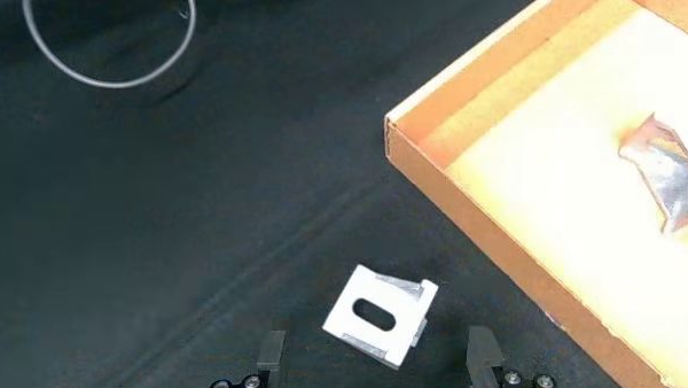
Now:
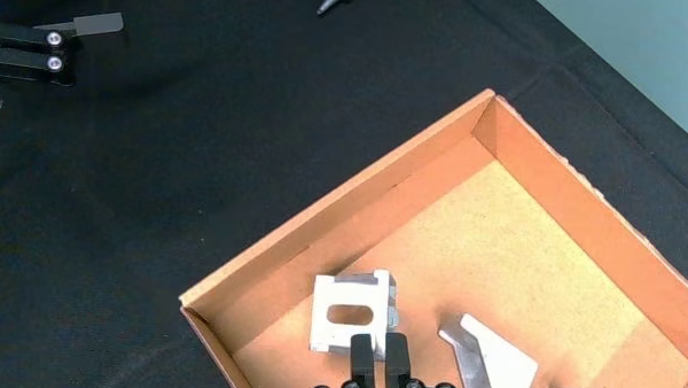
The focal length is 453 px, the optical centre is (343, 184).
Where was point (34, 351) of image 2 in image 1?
[252, 196]
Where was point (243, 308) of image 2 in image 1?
[427, 148]
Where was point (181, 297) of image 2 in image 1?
[388, 115]
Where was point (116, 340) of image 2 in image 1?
[319, 183]
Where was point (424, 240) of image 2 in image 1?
[587, 80]
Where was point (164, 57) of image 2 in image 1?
out of view
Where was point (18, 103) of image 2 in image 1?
[198, 15]
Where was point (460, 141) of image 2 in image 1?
out of view
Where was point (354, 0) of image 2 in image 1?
out of view
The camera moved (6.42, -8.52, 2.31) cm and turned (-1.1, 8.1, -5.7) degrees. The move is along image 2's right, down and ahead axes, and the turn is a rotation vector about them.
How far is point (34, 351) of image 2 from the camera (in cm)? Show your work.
Same point in image 1: (252, 196)
Lens distortion: small
With the camera's turn undone = (252, 196) rotated by (1.1, -8.1, 5.7) degrees = (183, 175)
Shift in y = 175 - 351 = -176 px
Pixels from centre = 175 - 184 = -9 px
Depth = (focal length · move down - pixels from centre · move ahead) / shift = (453 · (-8.52) - (-9) · 2.31) / (-176) = (-3859.56 - (-20.79)) / (-176) = -3838.77 / (-176) = 21.8 cm
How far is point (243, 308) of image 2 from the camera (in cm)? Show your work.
Same point in image 1: (427, 148)
Lens distortion: small
With the camera's turn undone = (427, 148) rotated by (1.1, -8.1, 5.7) degrees = (366, 145)
Shift in y = 145 - 308 = -163 px
Pixels from centre = 145 - 184 = -39 px
Depth = (focal length · move down - pixels from centre · move ahead) / shift = (453 · (-8.52) - (-39) · 2.31) / (-163) = (-3859.56 - (-90.09)) / (-163) = -3769.47 / (-163) = 23.1 cm
